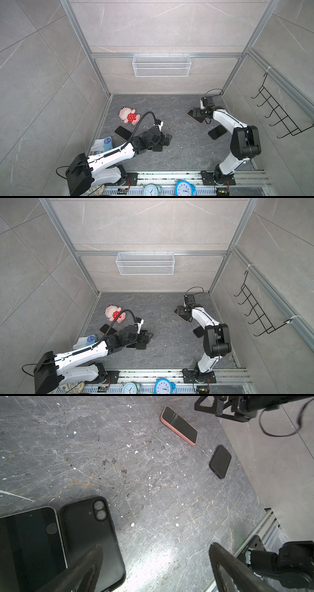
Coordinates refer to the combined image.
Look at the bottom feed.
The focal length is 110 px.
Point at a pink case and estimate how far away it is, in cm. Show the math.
Location: (192, 443)
Edges: (162, 412), (196, 440)
Apparent size = sqrt((196 - 162)**2 + (440 - 412)**2) = 44 px
Actual size ~ 15.1 cm
Depth = focal length * actual size / apparent size = 110 * 15.1 / 44 = 37.8 cm
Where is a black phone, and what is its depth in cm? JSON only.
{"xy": [28, 545], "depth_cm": 15.8}
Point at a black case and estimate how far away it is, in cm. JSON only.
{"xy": [91, 541], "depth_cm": 19.1}
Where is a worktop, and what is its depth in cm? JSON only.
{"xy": [153, 481], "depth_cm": 28.2}
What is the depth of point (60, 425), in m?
0.225
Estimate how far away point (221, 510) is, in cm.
36.4
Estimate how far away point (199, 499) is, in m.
0.334
